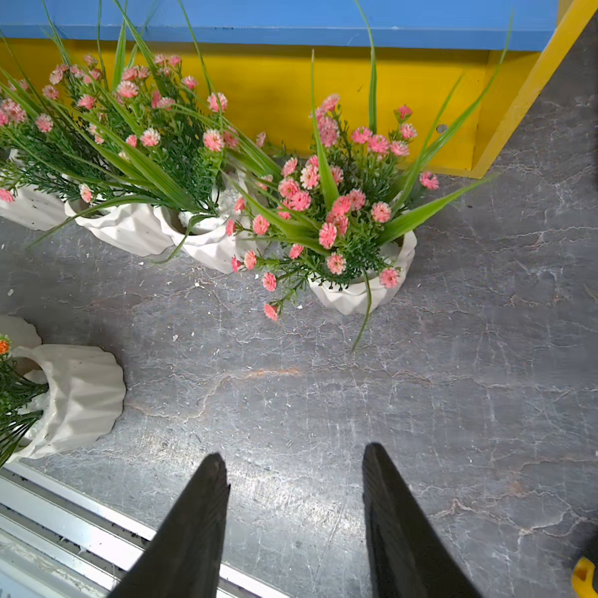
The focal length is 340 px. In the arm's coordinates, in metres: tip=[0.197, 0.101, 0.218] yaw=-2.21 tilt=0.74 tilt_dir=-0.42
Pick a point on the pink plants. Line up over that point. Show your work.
Pink plants: at (356, 227)
Going straight down, the gripper lands at: (335, 414)
Error right in the picture ≈ 0.023 m
Error up in the picture ≈ 0.097 m
Picture right, in the arm's axes = (cos(yaw), sin(yaw)) = (cos(-2.21), sin(-2.21)) = (-0.597, -0.803)
Picture up, in the arm's axes = (-sin(yaw), cos(yaw)) = (0.803, -0.597)
Move = error right × picture right + error up × picture up = 0.023 × (-0.597, -0.803) + 0.097 × (0.803, -0.597) = (0.064, -0.076) m
New position = tip + move = (0.197, 0.101) + (0.064, -0.076) = (0.261, 0.025) m
Length of the move = √(0.064² + (-0.076)²) = 0.099 m
Lined up to begin with (within 0.02 m)? 0.099 ≥ 0.02, so no
